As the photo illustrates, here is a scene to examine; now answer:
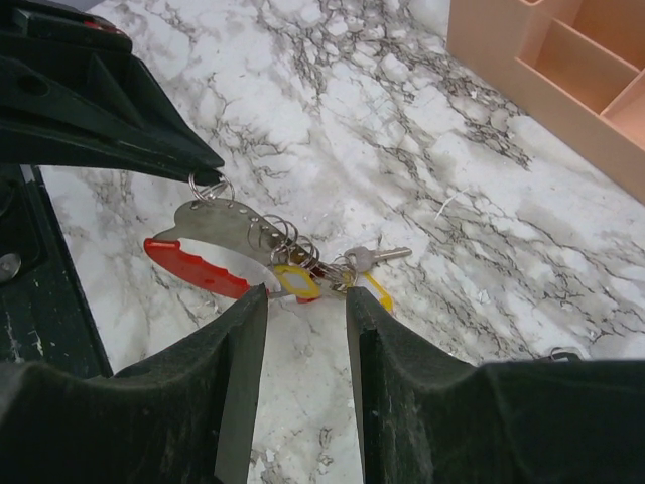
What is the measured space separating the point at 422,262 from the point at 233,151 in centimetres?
21.3

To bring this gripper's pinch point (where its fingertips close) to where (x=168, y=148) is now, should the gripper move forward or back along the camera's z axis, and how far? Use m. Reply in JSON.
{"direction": "forward", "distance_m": 0.032}

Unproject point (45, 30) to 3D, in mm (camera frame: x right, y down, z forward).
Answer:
(-122, -93, 172)

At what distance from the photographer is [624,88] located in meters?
0.282

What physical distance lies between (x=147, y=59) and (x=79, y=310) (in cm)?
30.5

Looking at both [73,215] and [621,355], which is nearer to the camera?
[621,355]

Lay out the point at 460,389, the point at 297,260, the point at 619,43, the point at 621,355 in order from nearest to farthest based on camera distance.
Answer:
the point at 460,389 → the point at 297,260 → the point at 621,355 → the point at 619,43

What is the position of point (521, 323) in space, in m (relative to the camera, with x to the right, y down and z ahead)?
(0.139, 0.056, 0.279)

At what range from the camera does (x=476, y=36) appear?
1.126 ft

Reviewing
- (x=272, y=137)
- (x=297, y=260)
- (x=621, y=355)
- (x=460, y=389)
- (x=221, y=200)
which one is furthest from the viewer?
(x=272, y=137)

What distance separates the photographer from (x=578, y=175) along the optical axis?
1.029ft

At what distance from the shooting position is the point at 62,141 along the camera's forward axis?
16.9cm

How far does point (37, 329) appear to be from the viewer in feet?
1.158

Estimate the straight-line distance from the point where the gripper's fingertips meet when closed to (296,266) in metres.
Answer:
0.090

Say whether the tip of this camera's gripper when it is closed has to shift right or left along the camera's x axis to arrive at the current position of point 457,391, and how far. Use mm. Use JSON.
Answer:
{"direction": "right", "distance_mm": 21}

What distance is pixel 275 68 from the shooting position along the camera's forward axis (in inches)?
16.75

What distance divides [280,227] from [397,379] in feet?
0.948

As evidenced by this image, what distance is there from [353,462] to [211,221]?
18.8 cm

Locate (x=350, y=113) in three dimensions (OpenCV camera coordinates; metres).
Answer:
(0.025, -0.126, 0.382)

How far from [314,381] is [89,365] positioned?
0.639 feet

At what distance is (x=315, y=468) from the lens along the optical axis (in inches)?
10.54

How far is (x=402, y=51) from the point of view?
1.314 feet

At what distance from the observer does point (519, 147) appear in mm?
333

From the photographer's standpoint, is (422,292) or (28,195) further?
(28,195)

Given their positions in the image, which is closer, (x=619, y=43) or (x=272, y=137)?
(x=619, y=43)

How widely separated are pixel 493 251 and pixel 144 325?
29.1cm

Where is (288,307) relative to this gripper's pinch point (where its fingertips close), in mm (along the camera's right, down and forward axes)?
(-22, 32, 168)
